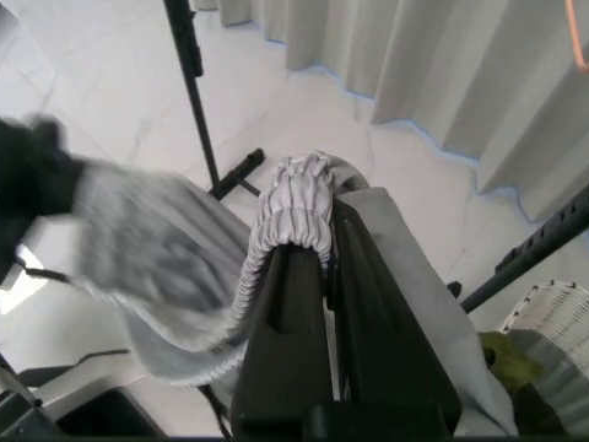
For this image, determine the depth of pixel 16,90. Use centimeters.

148.4 centimeters

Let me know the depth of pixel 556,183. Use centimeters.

110.3 centimeters

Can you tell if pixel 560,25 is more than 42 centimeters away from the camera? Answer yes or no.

Yes

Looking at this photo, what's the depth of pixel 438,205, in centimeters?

126.8 centimeters

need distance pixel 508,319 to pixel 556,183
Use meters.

0.672 meters

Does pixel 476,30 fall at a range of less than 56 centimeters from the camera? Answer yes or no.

No

